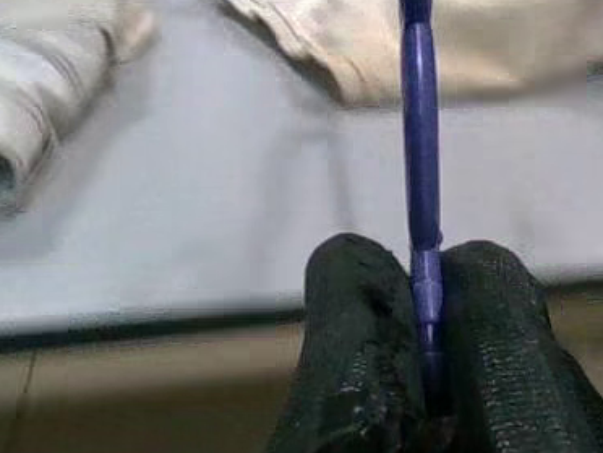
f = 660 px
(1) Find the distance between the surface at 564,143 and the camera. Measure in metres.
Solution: approximately 0.318 metres
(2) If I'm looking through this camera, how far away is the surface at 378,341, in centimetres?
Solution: approximately 7.0 centimetres
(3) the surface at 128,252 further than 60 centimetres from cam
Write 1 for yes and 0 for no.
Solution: 0
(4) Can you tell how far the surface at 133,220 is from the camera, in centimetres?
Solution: approximately 26.7 centimetres
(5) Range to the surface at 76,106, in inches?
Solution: approximately 12.8 inches
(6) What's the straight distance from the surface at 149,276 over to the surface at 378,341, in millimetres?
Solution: approximately 183 millimetres
